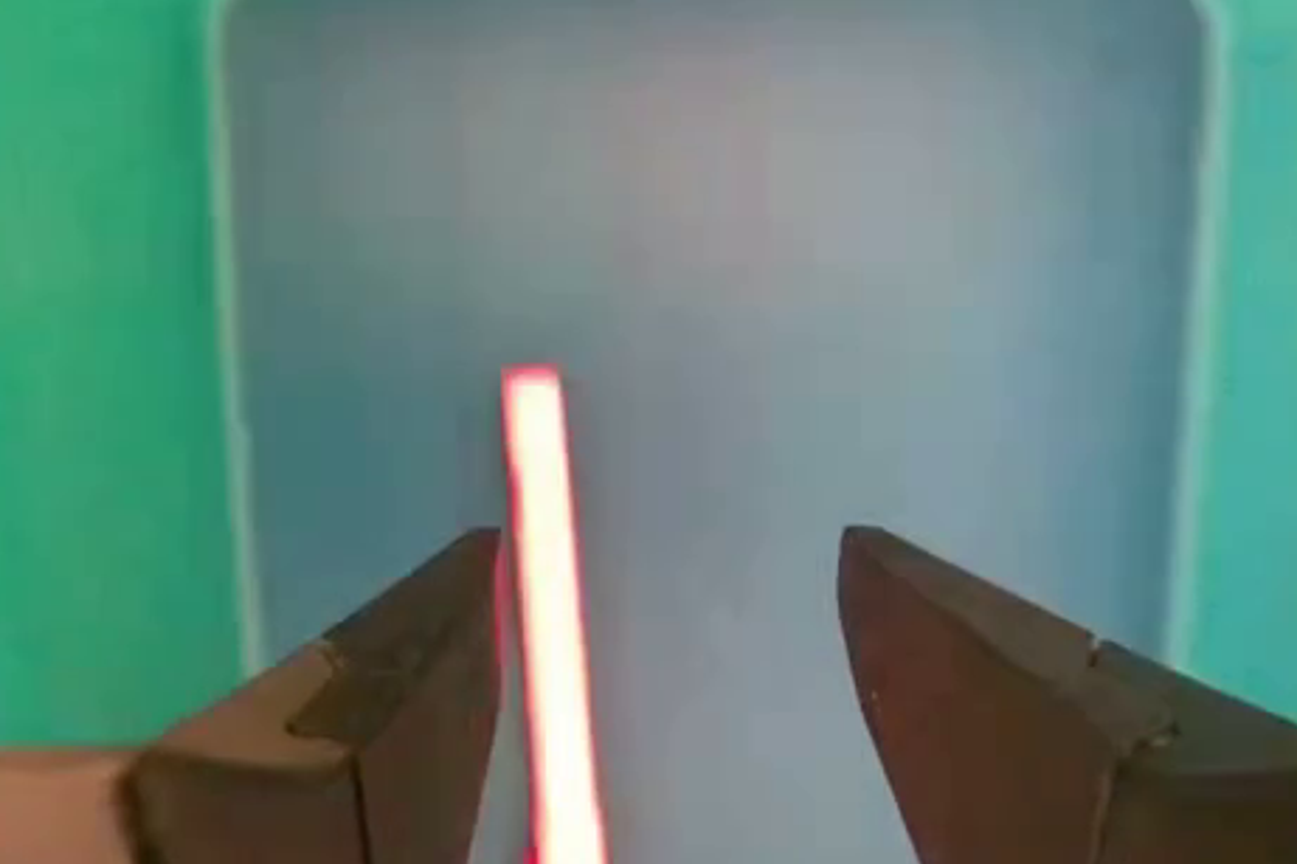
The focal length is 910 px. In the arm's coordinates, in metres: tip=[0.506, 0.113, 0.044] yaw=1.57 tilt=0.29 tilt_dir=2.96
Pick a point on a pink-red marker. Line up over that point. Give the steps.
Pink-red marker: at (533, 550)
Where the gripper would land: (645, 512)
Gap right in the picture ≈ -0.019 m
Gap up in the picture ≈ -0.005 m
Picture right, in the arm's axes = (cos(yaw), sin(yaw)) = (cos(1.57), sin(1.57)) = (0.001, 1.000)
Picture up, in the arm's axes = (-sin(yaw), cos(yaw)) = (-1.000, 0.001)
Move = gap right · picture right + gap up · picture up = -0.019 · (0.001, 1.000) + (-0.005) · (-1.000, 0.001) = (0.005, -0.019) m
Target = tip + move = (0.506, 0.113) + (0.005, -0.019) = (0.511, 0.094) m
Distance to move = √(0.005² + (-0.019)²) = 0.01965 m
Lined up already (within 0.02 m)? 0.01965 < 0.02, so yes
